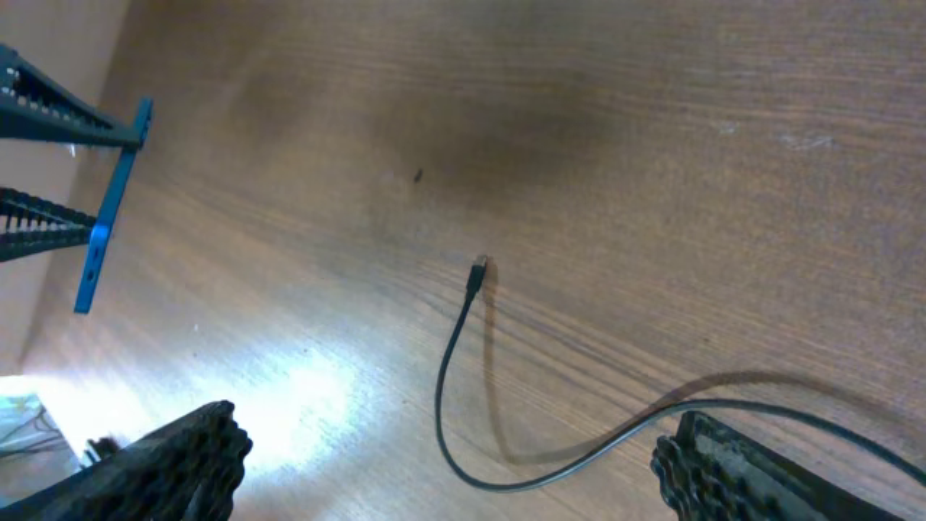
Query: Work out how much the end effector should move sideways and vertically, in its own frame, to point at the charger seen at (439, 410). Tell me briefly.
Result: The gripper should go 0.6in to the left and 6.5in down.
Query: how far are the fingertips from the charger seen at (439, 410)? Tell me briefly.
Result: Approximately 9.9in.
